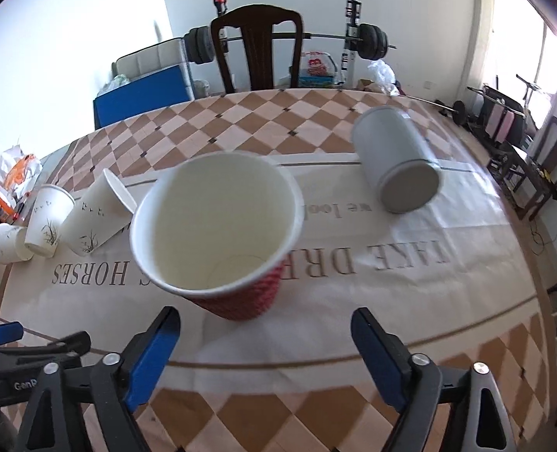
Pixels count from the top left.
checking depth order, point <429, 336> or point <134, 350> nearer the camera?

Closer: point <134, 350>

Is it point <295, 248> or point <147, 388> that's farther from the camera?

Point <295, 248> is deeper.

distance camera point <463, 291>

19.1 cm.

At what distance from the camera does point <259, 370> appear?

The camera is 16.2 cm from point <259, 370>.

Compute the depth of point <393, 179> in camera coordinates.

20.7 cm from the camera.

